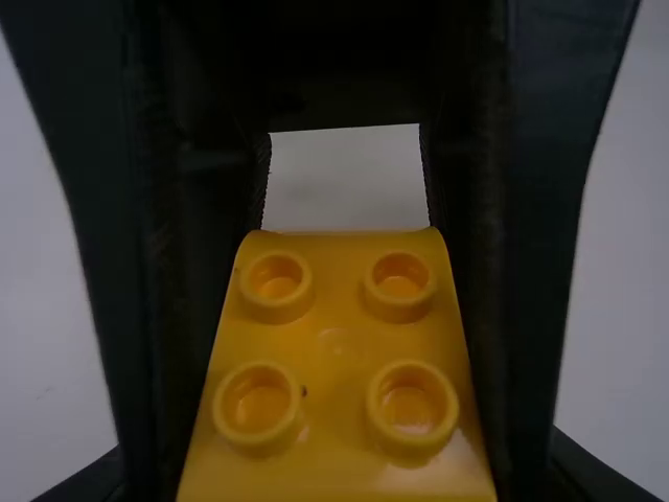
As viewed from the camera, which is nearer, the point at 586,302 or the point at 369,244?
the point at 369,244

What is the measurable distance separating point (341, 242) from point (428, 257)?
0.045ft

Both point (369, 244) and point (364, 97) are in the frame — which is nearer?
point (369, 244)

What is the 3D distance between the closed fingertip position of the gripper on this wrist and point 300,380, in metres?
0.049

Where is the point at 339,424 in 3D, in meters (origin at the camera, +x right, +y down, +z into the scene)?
(-0.001, 0.020, 0.047)

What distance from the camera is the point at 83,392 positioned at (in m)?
0.108

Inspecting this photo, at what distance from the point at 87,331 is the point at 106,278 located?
0.094 meters

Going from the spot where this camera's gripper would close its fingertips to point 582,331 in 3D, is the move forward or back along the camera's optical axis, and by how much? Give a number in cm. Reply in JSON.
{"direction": "forward", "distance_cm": 2.3}

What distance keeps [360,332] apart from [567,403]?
0.080m

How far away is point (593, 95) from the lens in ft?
0.131

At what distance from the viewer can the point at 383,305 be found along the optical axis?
55mm

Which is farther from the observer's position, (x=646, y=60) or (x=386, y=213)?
(x=646, y=60)

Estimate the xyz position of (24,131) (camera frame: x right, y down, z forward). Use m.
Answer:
(-0.153, -0.059, 0.193)

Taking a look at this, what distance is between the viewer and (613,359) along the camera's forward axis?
112 millimetres

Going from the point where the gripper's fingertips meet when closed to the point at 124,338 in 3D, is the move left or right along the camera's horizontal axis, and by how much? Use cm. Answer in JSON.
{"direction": "left", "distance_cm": 2.5}

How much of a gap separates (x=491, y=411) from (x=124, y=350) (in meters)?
0.043

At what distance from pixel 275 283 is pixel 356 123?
0.062 m

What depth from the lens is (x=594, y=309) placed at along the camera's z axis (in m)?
0.122

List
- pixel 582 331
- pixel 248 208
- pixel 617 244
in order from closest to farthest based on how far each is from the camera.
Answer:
pixel 248 208
pixel 582 331
pixel 617 244

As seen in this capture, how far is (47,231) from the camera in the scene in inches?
5.85

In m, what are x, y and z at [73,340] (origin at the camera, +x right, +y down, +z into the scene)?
(-0.079, 0.025, 0.119)

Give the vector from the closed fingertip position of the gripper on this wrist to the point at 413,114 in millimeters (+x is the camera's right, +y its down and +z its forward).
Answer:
(17, -70, 9)

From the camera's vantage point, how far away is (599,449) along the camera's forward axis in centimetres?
9.7

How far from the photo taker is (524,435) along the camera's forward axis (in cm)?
4.6

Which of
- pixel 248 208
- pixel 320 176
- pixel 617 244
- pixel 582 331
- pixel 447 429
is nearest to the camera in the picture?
pixel 447 429

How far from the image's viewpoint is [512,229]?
0.143 feet

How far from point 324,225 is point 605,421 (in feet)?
0.330
